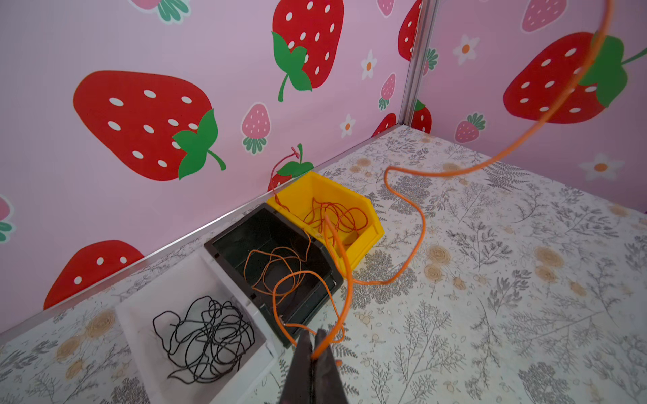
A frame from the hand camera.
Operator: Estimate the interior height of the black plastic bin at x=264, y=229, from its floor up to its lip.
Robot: 7.8 centimetres
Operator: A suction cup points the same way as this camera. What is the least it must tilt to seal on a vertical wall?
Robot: 41°
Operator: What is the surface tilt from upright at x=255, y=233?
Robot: 1°
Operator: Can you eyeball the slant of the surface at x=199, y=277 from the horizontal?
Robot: 80°
